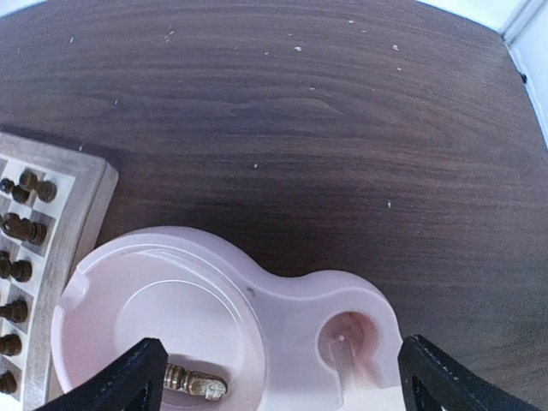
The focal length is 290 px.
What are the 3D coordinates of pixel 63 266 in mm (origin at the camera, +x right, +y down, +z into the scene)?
(-149, 44, 160)

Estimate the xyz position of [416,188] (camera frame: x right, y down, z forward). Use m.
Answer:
(0.114, -0.012, 0.221)

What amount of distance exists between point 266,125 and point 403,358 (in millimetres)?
191

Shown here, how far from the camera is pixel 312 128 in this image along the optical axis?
23.1cm

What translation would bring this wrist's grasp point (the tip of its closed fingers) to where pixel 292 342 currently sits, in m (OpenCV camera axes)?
(0.005, 0.014, 0.041)

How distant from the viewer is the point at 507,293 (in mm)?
197

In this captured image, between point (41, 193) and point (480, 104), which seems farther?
point (480, 104)

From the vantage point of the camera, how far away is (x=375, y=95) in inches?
9.77

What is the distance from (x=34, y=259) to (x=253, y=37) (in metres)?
0.281

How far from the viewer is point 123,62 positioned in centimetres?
24.7

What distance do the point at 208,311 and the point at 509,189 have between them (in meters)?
0.296

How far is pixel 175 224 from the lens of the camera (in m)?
0.199

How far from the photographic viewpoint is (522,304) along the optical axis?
19.4cm

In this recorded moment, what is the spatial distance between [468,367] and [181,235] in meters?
0.240

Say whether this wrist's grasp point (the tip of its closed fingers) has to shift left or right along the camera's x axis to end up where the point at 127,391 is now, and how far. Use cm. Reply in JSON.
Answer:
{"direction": "left", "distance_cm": 4.7}

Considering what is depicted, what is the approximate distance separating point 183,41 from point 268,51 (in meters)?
0.090

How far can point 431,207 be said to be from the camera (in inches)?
8.53

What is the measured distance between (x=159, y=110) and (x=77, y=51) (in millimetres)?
167

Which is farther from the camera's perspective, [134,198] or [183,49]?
[183,49]

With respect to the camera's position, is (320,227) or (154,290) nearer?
(154,290)

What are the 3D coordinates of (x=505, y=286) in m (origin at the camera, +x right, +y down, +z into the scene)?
(0.205, 0.075, 0.199)

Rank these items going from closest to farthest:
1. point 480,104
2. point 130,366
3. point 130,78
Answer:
point 130,366 → point 130,78 → point 480,104

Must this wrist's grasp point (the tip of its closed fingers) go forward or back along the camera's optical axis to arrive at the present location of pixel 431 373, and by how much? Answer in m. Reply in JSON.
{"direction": "back", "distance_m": 0.022}

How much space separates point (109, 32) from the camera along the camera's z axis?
0.262 metres

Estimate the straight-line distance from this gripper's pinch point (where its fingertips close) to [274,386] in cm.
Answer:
4.9

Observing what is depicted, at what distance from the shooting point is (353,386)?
129 millimetres

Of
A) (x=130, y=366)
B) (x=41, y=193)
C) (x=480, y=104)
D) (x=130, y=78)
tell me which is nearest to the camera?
(x=130, y=366)
